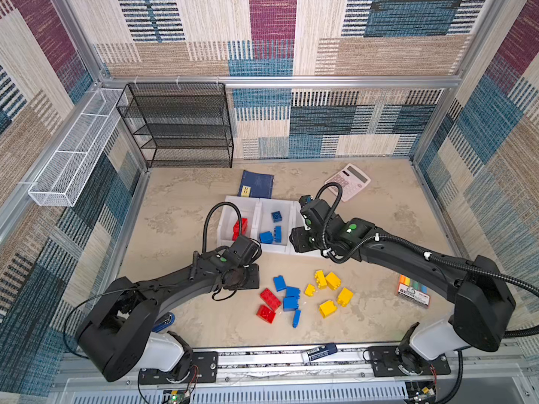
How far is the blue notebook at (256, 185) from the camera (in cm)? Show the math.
Endpoints: (240, 182), (271, 188)
Actual size ≈ 12.7 cm
Apparent size = √((271 − 240)² + (188 − 182)²) = 32 px
Focal length ≈ 280 px
Depth = focal length × actual size ÷ apparent size = 280 × 12.7 ÷ 32 = 111.1 cm
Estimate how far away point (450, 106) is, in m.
1.03
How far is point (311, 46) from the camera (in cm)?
88.9
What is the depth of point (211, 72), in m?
0.95
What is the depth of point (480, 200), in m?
0.90
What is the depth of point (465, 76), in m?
0.94
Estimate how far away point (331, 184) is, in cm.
72.3
